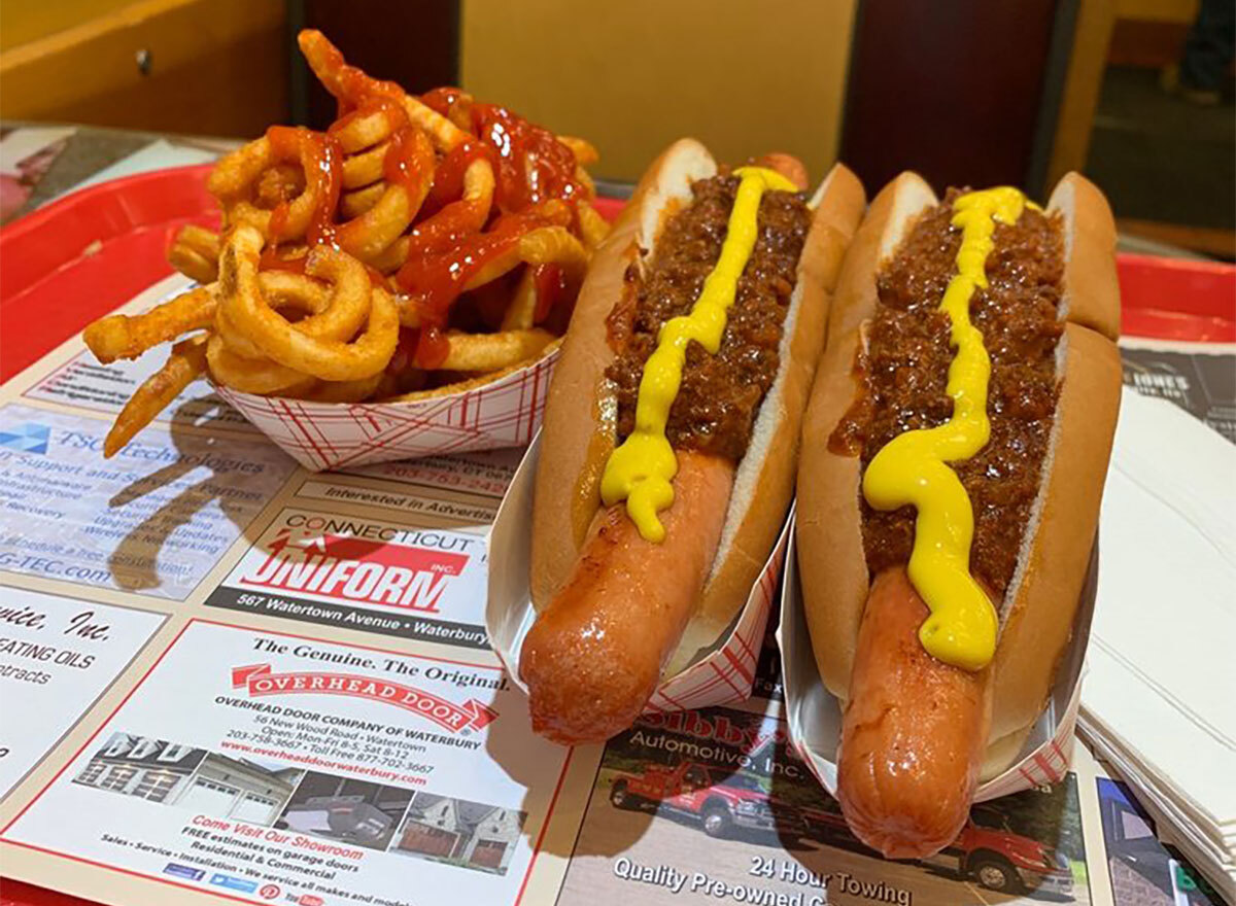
From the camera, how far is the hot dog bun near column 1059, row 475? In millimeters, please. The estimated depth of the hot dog bun near column 1059, row 475 from the camera is 295 millimeters.
From the camera, how far is the second chili dog near column 956, row 490? In millimeters, please. The estimated depth of the second chili dog near column 956, row 490 from the camera is 280 millimeters.
From the camera, how far is the surface at column 448, row 654? In millimeters, please. The estimated depth of the surface at column 448, row 654 from the camera is 311 millimeters.
From the camera, how far is the surface at column 386, row 767? In millimeters, please. The estimated depth of the surface at column 386, row 767 from the camera is 285 millimeters.
From the camera, how far is the surface at column 500, row 705? In millimeters, please. The estimated depth of the surface at column 500, row 705 from the camera is 299 millimeters.
